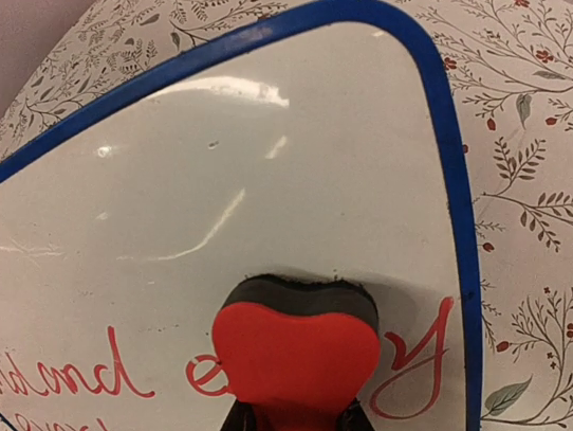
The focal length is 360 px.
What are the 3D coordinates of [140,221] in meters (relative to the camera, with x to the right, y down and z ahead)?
(-0.038, 0.002, 0.090)

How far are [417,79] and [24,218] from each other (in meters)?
0.118

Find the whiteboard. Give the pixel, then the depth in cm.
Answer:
(216,180), 8.2 cm

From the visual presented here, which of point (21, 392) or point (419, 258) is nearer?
point (419, 258)

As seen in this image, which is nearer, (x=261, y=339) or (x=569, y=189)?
(x=261, y=339)

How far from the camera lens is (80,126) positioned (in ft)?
0.265

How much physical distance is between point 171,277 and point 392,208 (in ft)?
0.202

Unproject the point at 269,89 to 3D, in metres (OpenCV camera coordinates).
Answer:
(-0.004, -0.026, 0.072)

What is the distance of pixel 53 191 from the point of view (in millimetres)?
89

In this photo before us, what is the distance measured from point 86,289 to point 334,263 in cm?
8.0

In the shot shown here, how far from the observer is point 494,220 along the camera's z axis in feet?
0.661

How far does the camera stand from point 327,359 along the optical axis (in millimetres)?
75

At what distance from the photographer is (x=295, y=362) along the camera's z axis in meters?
0.076

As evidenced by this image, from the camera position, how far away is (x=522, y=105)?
0.219m

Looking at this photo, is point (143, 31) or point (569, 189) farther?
point (143, 31)

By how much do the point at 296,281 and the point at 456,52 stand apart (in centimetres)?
25.6

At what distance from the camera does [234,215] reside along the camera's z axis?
86 mm

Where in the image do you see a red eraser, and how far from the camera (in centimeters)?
[295, 360], 7.6 centimeters

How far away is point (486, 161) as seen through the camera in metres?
0.215
